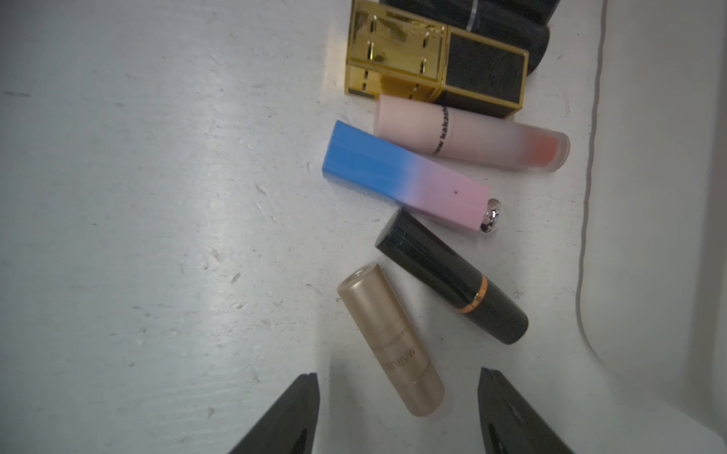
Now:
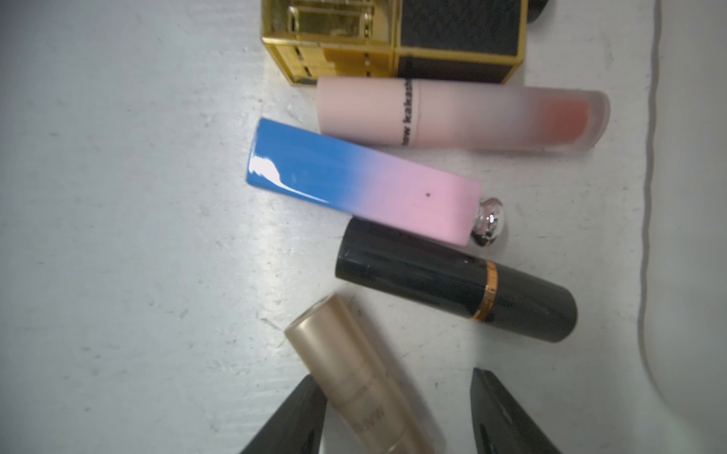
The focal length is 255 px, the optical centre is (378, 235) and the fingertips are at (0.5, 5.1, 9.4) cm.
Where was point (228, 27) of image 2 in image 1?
[295, 37]
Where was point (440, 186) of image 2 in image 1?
[464, 187]
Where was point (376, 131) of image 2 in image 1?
[418, 141]
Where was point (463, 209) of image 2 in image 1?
[477, 205]
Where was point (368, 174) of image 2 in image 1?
[415, 173]
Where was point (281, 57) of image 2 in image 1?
[350, 74]
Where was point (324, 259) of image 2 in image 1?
[362, 237]
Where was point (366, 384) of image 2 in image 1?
[399, 333]
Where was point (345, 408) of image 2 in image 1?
[382, 351]
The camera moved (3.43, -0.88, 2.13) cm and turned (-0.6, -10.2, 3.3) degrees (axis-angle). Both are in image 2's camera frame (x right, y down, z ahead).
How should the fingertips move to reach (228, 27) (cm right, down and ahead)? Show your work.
Match in image 1: (295, 37)
Lens distortion: small
Without the rotation = (295, 37) rotated by (0.6, 10.2, -3.3) degrees = (332, 45)
Parallax in x = 332 - 228 = 104 px
Pixels from centre = 332 - 378 = -46 px
Depth = (focal length * move right - pixels from centre * move ahead) / parallax = (255 * 3.43 - (-46) * 2.13) / 104 = (874.65 - (-97.98)) / 104 = 972.63 / 104 = 9.4 cm
Right of the camera ~ -5.6 cm
Down from the camera ~ -7.2 cm
From the fingertips = (right, down, depth) - fingertips = (-5.6, -7.2, 9.4) - (0.5, 5.1, 9.4) = (-6.1, -12.3, 0.0) cm
If I closed now, would that point be between the fingertips? no
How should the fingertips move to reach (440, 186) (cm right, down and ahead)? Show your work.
Match in image 1: (464, 187)
Lens distortion: small
Without the rotation = (464, 187) rotated by (0.6, 10.2, -3.3) degrees = (515, 174)
Parallax in x = 515 - 440 = 75 px
Pixels from centre = 515 - 378 = 137 px
Depth = (focal length * move right - pixels from centre * move ahead) / parallax = (255 * 3.43 - 137 * 2.13) / 75 = (874.65 - 291.81) / 75 = 582.84 / 75 = 7.8 cm
Right of the camera = (x - centre x) * depth / focal length = (440 - 378) * 7.8 / 255 = 1.9 cm
Down from the camera = (y - centre y) * depth / focal length = (186 - 235) * 7.8 / 255 = -1.5 cm
From the fingertips = (right, down, depth) - fingertips = (1.9, -1.5, 7.8) - (0.5, 5.1, 9.4) = (1.4, -6.6, -1.6) cm
If I closed now, would that point be between the fingertips? no
